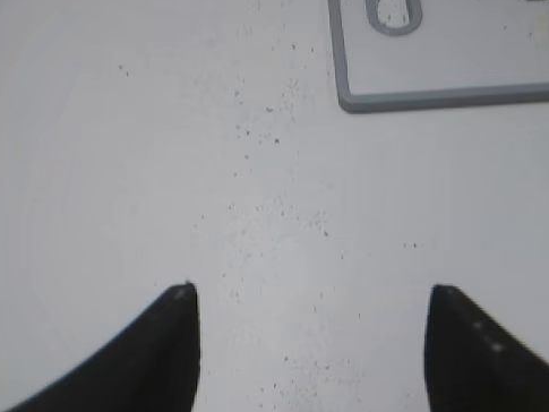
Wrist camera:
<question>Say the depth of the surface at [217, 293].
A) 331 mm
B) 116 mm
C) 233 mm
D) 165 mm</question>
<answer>A)</answer>
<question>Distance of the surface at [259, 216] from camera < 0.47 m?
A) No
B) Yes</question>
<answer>B)</answer>
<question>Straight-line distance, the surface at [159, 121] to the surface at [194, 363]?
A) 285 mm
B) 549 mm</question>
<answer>A)</answer>
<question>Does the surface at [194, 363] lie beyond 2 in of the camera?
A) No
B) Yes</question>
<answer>B)</answer>
